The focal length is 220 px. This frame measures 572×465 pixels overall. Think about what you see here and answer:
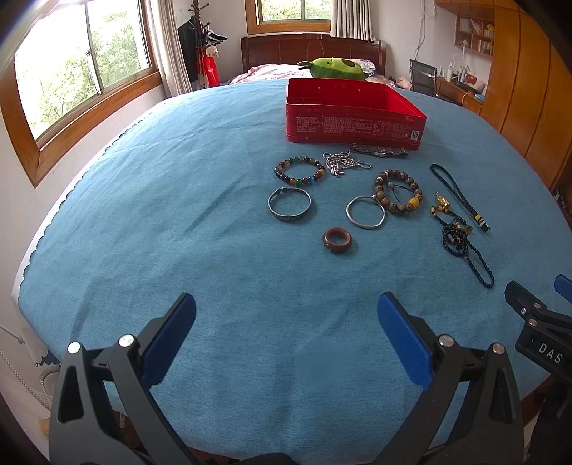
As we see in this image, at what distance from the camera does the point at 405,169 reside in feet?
0.957

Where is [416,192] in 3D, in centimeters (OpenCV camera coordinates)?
(17.0, -5.7, 25.1)

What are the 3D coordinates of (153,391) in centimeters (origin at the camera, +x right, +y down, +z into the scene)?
(-11.6, 13.5, 12.8)

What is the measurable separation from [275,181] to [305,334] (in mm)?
190

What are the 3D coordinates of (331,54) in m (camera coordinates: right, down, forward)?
(0.547, -2.231, 1.980)

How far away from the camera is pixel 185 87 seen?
1586 mm

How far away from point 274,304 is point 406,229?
0.543 ft

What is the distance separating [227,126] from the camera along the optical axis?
40.8 centimetres

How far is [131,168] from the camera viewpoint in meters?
0.344

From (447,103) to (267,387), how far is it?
1058 millimetres

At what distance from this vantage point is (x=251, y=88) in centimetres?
62.1

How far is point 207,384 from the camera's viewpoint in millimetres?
137

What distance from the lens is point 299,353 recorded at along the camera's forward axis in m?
0.154

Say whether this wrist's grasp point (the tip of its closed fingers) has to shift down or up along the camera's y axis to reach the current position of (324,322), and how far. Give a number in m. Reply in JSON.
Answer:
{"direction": "down", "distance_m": 0.037}

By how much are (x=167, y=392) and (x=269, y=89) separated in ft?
2.465

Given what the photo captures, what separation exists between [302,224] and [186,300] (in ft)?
0.521

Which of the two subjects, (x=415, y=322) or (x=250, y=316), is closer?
(x=415, y=322)

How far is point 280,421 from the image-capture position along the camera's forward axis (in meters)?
0.119

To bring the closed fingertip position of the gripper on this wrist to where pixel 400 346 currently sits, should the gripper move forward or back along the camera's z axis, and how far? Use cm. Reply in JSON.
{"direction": "back", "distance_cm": 5.1}

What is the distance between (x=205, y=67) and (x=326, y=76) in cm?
198.4

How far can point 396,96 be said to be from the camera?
1.257ft

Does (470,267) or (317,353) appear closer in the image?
(317,353)

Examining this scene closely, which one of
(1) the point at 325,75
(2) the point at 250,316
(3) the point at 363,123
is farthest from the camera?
(1) the point at 325,75

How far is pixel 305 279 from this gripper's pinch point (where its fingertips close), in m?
0.066

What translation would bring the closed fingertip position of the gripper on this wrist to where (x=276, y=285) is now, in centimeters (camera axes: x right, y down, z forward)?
(-0.9, 0.9, 6.1)

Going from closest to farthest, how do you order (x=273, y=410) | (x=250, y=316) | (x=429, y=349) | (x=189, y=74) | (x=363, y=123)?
(x=429, y=349) < (x=273, y=410) < (x=250, y=316) < (x=363, y=123) < (x=189, y=74)
